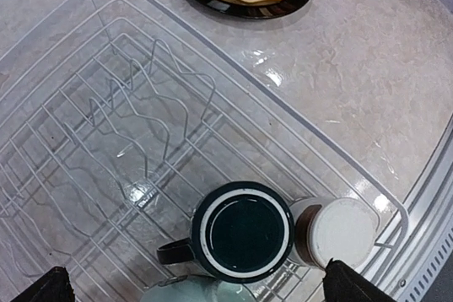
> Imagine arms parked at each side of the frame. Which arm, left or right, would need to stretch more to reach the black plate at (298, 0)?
left
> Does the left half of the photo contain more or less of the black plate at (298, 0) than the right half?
less
